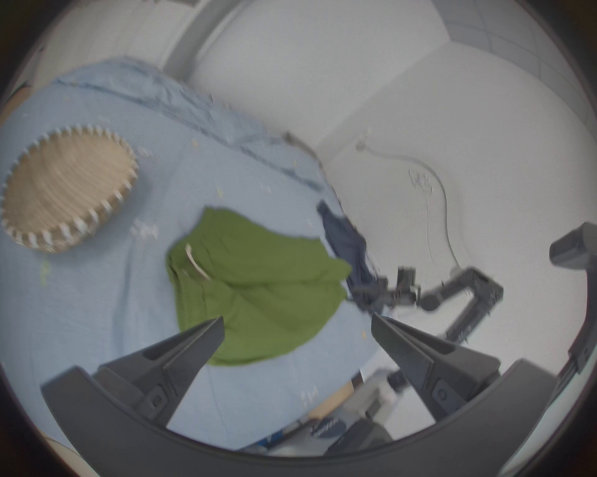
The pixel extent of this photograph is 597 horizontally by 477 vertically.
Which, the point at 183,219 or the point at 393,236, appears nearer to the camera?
the point at 183,219

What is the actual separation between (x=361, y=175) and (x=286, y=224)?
0.922 m

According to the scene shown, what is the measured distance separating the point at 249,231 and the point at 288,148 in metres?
0.704

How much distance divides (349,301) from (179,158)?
2.345 ft

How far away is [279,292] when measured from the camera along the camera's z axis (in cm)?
35.0

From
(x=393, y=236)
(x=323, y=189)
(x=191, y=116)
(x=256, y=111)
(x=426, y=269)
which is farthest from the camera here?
(x=256, y=111)

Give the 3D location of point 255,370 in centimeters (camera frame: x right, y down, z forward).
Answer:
(-7.4, 22.6, 22.5)

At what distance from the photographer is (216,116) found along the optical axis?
1.730 feet

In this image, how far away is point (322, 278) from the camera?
1.603 ft

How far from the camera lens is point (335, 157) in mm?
1397

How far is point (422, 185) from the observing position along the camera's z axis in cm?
81.2

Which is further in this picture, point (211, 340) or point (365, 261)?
point (365, 261)

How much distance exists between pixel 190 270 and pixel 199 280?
0.028 meters

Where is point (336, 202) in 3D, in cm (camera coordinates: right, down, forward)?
(27.6, -26.2, 113.3)

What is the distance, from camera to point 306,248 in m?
0.488

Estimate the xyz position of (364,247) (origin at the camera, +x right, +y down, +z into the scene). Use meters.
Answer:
(0.386, 0.049, 0.897)

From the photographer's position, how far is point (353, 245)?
0.882 metres

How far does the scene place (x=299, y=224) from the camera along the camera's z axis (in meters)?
0.600

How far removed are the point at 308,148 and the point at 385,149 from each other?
35.18 inches

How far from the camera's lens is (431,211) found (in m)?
0.759

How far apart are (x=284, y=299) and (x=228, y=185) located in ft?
1.176

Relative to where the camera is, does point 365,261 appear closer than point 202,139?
No

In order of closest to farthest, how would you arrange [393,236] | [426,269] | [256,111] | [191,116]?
1. [191,116]
2. [426,269]
3. [393,236]
4. [256,111]
